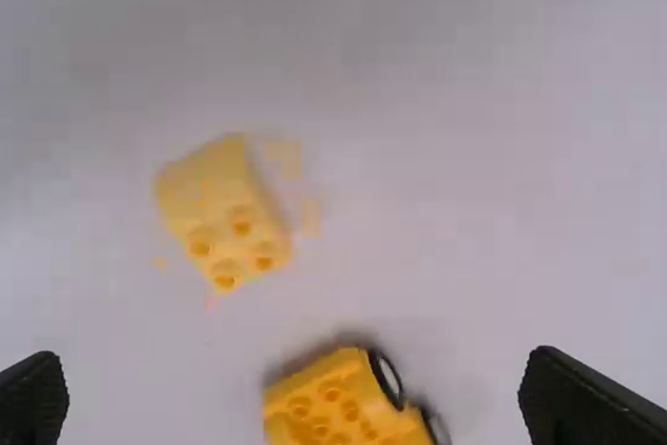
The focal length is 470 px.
Would pushing the light yellow block at (216, 204) to the left, as seen from the camera, move it toward the toy car?
[1] no
[2] yes

1

Using screen coordinates where y increases downward, is the dy needed to move a cursor from the light yellow block at (216, 204) to the toy car positive or negative?
[1] positive
[2] negative

1

If the light yellow block at (216, 204) and the toy car swapped places, would the light yellow block at (216, 204) end up farther left in the picture?
[1] no
[2] yes

1

